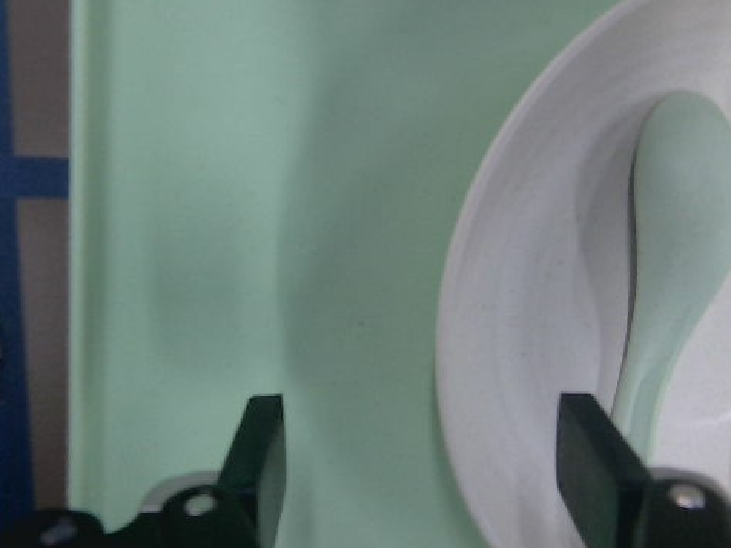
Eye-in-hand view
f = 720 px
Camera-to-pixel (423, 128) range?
0.178 m
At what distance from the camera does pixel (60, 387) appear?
0.172 m
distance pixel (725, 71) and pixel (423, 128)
0.087 m
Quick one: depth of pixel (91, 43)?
0.155 m
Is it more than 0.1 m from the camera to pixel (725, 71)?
yes
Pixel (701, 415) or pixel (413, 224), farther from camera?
pixel (701, 415)
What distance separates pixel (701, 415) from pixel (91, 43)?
0.196 m
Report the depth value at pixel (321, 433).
0.182 m
